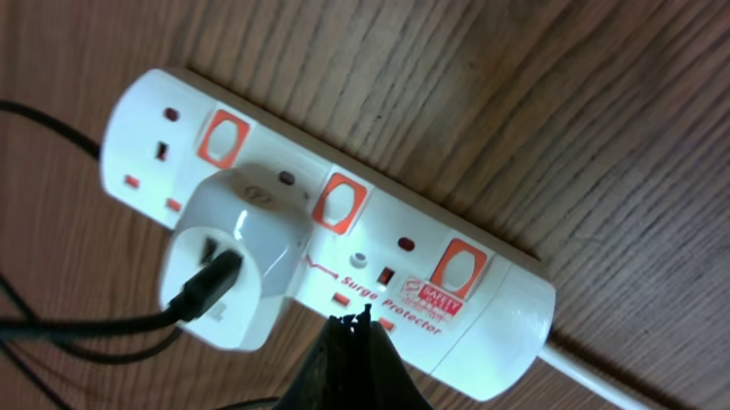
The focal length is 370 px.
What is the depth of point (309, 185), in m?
0.15
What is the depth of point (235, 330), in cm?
13.8
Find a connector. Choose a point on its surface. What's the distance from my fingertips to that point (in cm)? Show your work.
Where the fingertips would meet: at (360, 339), depth ≈ 9.5 cm
Connector: at (211, 283), depth ≈ 11.2 cm
Forward = object depth − fingertip depth = 11.2 − 9.5 = 1.7 cm
Right of the fingertips ≈ -4.5 cm
Down from the fingertips ≈ -1.1 cm
Straight-line distance = √(forward² + right² + down²) = √(1.7² + (-4.5)² + (-1.1)²) = 4.9 cm
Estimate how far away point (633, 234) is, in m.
0.15
